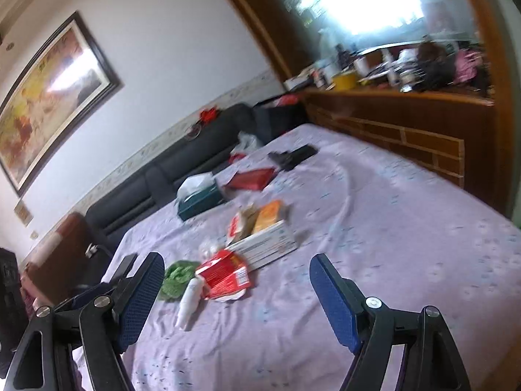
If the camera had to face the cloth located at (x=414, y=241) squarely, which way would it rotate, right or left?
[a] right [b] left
a
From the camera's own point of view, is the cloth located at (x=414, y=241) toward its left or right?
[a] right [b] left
a
